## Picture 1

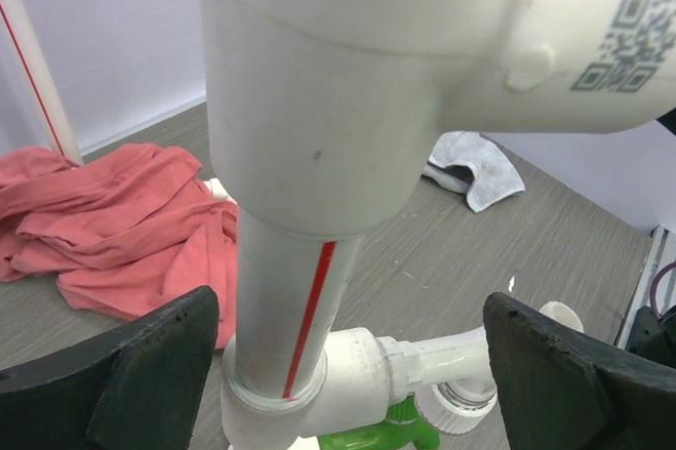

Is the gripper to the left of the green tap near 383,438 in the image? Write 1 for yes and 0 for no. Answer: 1
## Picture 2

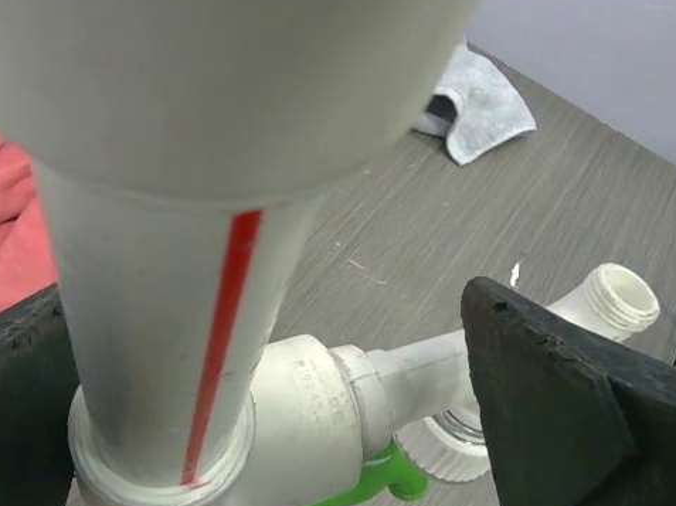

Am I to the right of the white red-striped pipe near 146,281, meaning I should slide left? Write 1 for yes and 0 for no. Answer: 1
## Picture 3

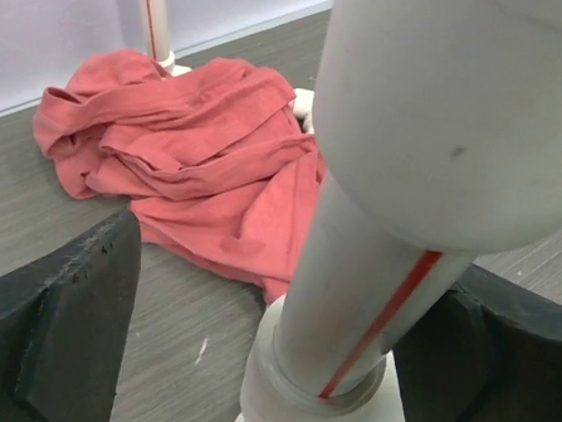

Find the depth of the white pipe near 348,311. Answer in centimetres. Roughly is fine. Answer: Approx. 10 cm
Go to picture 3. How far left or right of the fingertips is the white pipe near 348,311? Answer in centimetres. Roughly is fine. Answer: 2 cm right
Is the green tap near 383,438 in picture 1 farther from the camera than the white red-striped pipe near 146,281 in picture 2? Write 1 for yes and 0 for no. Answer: 1
